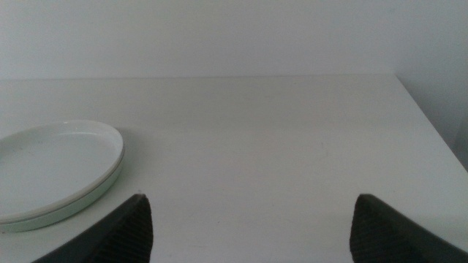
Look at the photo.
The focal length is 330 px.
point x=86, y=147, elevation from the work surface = 0.000 m
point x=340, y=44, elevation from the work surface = 0.059 m
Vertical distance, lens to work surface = 0.252 m
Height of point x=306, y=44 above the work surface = 0.059 m
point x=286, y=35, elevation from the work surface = 0.075 m
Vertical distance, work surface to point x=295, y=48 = 0.052 m
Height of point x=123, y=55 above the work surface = 0.035 m
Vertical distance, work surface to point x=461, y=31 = 0.082 m
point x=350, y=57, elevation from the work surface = 0.035 m
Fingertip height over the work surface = 0.162 m
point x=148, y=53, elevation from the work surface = 0.040 m
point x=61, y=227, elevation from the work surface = 0.000 m
